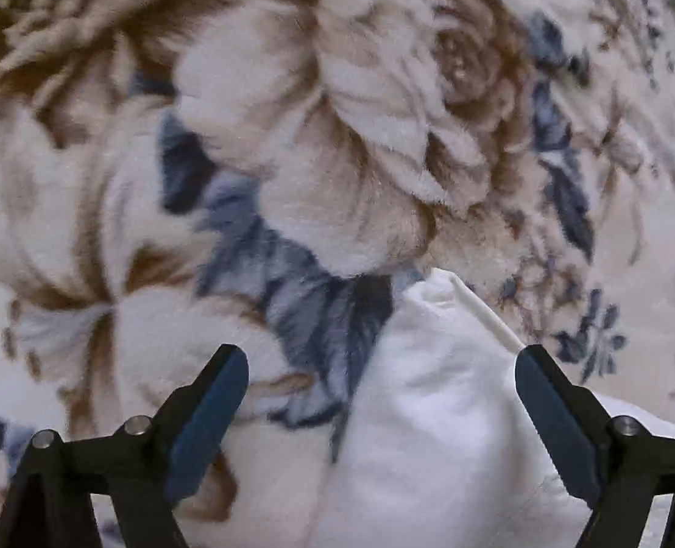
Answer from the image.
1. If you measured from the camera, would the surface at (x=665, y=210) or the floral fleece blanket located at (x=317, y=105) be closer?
The floral fleece blanket located at (x=317, y=105) is nearer the lens.
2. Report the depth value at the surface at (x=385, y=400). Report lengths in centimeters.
I'd say 14 centimeters.
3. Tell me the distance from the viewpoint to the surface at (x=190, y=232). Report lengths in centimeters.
Roughly 12 centimeters from the viewpoint.
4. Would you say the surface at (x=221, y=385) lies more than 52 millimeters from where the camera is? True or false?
true
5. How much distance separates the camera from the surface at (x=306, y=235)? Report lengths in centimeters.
Its depth is about 14 centimeters.
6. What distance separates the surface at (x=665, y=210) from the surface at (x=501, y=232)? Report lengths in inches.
That's roughly 7 inches.
